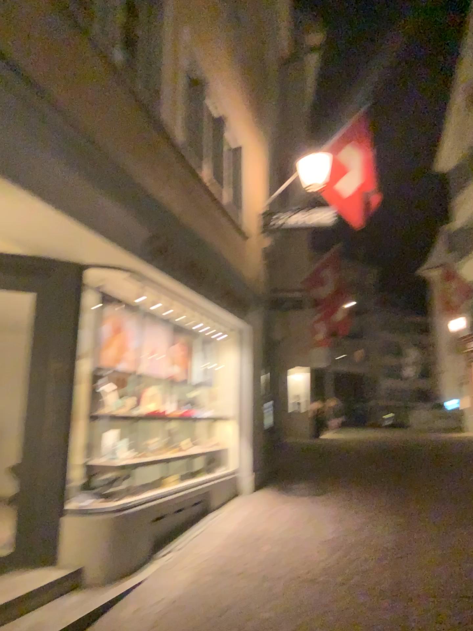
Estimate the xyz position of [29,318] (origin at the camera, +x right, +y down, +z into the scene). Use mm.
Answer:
(-1630, 73, 4160)

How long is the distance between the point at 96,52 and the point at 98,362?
8.61ft

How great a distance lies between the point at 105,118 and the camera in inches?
163

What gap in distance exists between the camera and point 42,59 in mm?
3334

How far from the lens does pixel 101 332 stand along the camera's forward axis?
4.87 metres

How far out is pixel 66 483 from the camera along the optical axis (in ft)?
13.3

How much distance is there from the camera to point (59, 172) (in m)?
3.47

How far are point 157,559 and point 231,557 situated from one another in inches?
25.2

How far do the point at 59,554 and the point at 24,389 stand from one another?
1.24 meters

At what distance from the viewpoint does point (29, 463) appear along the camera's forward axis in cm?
396

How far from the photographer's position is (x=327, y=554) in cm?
463

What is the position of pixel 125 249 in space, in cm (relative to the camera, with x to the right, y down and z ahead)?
(-91, -49, 434)

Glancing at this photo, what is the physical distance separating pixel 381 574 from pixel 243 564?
112 centimetres

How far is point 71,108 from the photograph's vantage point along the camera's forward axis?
3666mm

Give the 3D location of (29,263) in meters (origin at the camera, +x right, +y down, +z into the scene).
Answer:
(-1.64, -0.36, 4.19)

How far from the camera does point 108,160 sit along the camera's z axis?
4.16 metres
